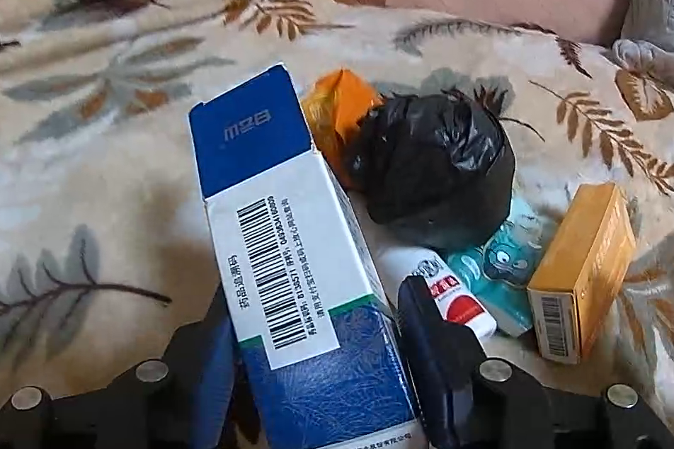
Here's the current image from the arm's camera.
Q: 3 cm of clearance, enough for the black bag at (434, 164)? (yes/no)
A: No
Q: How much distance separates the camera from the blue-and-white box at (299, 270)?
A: Approximately 9.7 cm
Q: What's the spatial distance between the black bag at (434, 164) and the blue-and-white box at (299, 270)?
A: Approximately 7.8 cm
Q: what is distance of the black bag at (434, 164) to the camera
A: Approximately 15.5 cm
